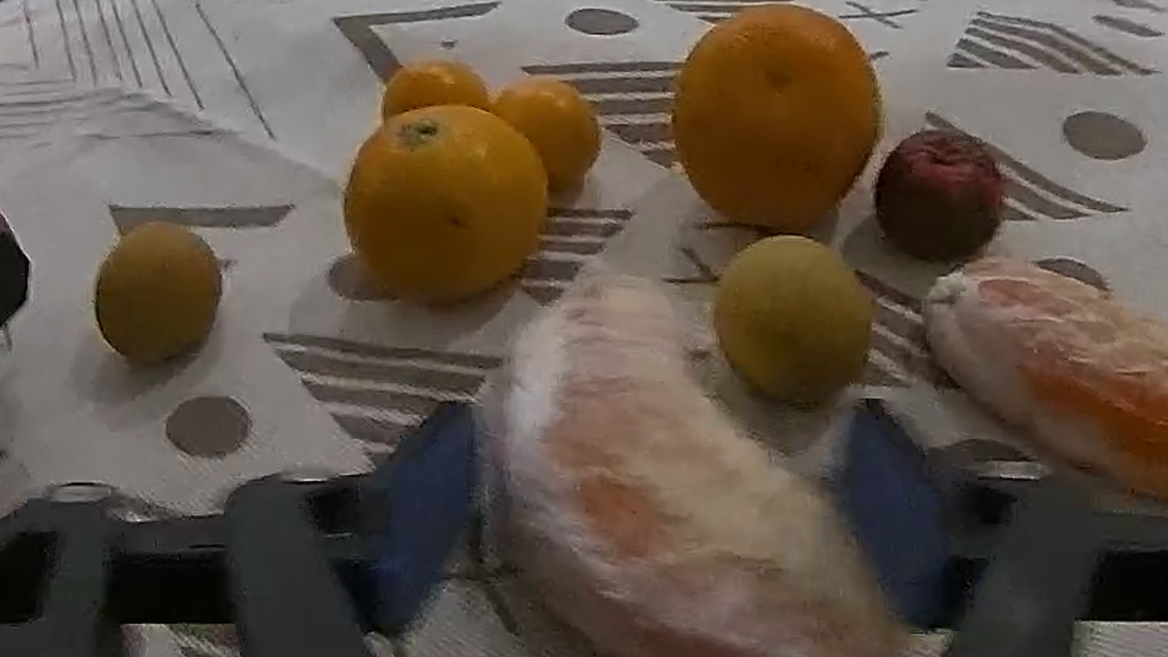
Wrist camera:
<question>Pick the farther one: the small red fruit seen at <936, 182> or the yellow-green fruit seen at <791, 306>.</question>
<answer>Farther: the small red fruit</answer>
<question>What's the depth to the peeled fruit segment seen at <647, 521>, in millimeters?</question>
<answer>Approximately 120mm.</answer>
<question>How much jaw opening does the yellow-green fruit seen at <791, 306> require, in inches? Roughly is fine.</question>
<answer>I'd put it at 1in.</answer>
